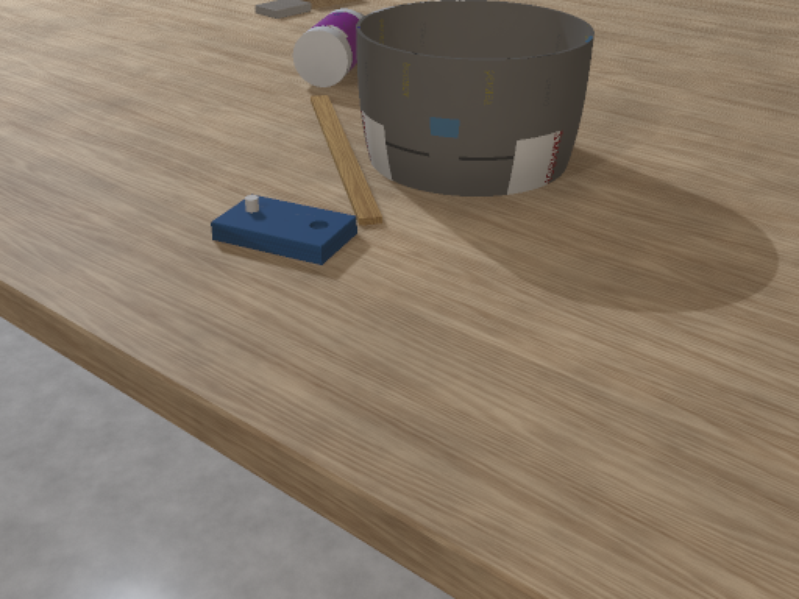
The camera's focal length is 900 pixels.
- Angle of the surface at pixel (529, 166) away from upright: 9 degrees
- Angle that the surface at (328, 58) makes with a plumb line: 0 degrees
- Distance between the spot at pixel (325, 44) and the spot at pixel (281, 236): 34.2 cm
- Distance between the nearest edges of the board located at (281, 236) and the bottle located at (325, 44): 27.7 cm
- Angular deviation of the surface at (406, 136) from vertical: 6 degrees
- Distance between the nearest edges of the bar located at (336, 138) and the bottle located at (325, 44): 3.6 cm
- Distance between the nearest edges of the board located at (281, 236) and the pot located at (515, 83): 7.9 cm
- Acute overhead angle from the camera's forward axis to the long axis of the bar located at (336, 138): 12 degrees
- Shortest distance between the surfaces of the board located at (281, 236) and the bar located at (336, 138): 1.1 cm
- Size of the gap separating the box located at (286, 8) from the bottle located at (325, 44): 16.3 cm
